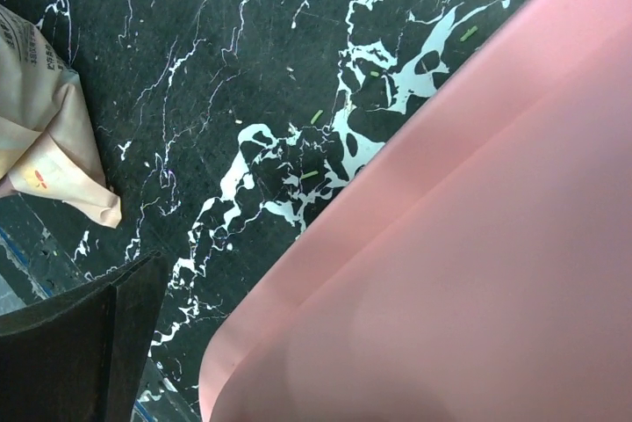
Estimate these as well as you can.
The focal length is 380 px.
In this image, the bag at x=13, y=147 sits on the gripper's left.
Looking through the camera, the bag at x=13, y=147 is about 7.9 inches away.
